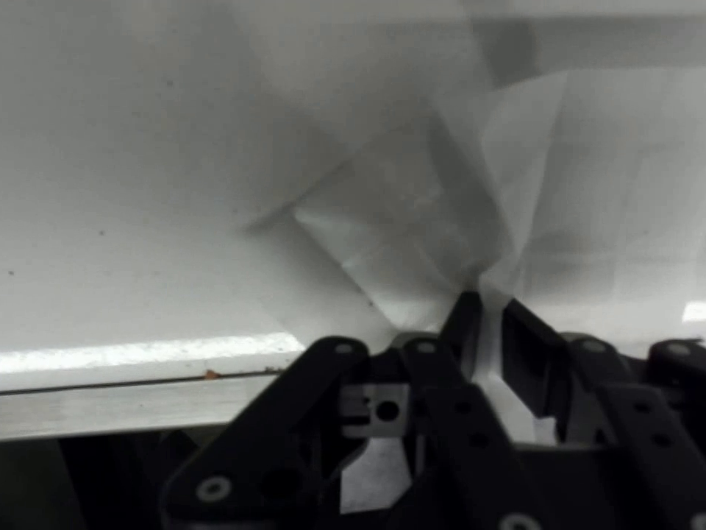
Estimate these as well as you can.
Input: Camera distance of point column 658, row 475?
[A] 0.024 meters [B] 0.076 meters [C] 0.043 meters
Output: [B]
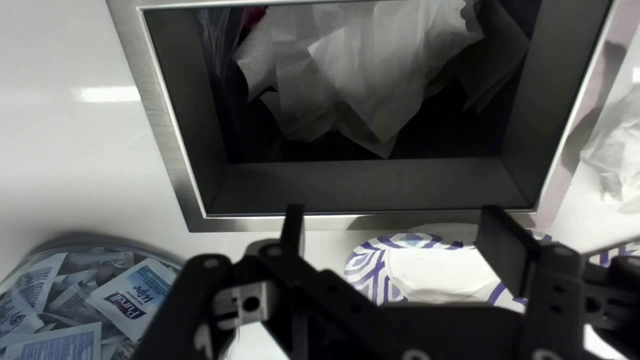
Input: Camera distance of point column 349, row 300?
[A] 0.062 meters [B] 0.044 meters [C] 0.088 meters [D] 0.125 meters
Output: [C]
